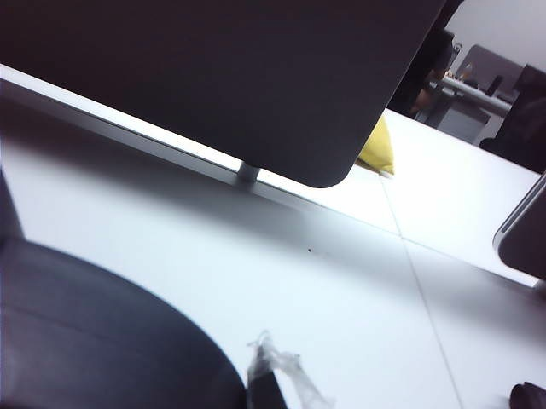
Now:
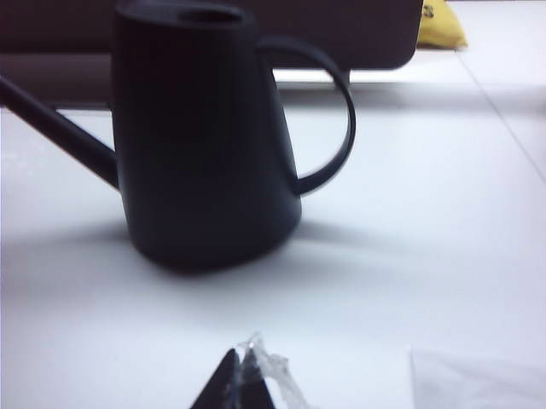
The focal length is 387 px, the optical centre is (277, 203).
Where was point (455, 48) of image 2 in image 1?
[380, 172]
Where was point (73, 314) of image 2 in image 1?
out of view
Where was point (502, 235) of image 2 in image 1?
out of view
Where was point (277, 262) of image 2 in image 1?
out of view
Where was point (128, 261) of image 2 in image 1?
out of view
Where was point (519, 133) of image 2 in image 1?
[446, 349]
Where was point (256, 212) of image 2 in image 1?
out of view
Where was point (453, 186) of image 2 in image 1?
out of view
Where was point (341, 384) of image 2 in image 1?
out of view
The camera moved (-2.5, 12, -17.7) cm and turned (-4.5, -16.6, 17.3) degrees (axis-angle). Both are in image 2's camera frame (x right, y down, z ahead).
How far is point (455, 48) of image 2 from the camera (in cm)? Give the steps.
In image 1: (380, 172)
Lens distortion: small
With the camera's turn undone = (380, 172) rotated by (4.5, 16.6, -17.3) degrees = (493, 83)
Shift in x = 493 - 455 = 38 px
Pixels from centre = 493 - 277 = 216 px
Depth = (focal length · move right - pixels from centre · move ahead) / shift = (387 · (-2.5) - 216 · (-17.7)) / 38 = (-967.5 - (-3823.2)) / 38 = 2855.7 / 38 = 75.1 cm
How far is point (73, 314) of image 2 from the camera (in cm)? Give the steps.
In image 1: out of view, so can't triangulate
Depth ≈ 26.3 cm
